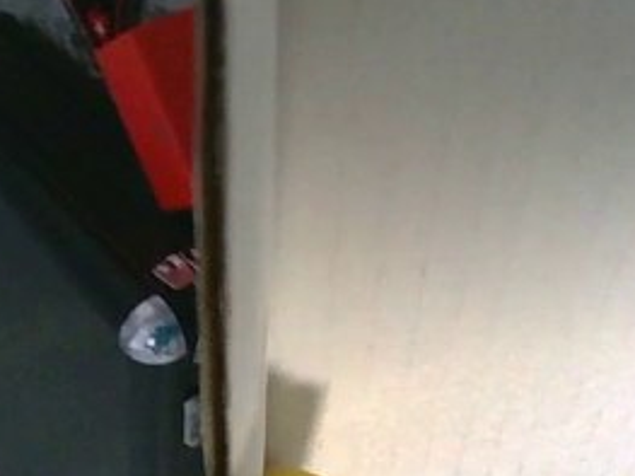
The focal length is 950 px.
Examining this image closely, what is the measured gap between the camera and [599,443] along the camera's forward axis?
4.95 inches

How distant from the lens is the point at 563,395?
0.117 metres

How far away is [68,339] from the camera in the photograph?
34.4cm

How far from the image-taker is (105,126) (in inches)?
14.10

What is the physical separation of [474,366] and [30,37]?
1.104 ft

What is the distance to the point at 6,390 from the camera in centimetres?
44.7

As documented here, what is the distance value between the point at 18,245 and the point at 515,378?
0.267 m

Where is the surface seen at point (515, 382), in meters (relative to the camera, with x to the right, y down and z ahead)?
(0.023, 0.017, 0.113)

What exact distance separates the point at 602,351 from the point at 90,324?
9.16 inches

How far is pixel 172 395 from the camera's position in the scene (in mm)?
314

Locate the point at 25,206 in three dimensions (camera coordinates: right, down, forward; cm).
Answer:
(-10.4, -1.1, 32.8)

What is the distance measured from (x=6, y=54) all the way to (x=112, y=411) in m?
0.157

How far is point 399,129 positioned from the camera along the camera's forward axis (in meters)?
0.086

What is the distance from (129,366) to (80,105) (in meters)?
0.116

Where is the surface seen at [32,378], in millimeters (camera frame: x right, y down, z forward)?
(-124, 61, 405)

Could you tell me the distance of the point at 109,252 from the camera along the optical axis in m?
0.309

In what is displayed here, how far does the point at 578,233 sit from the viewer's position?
0.102 m
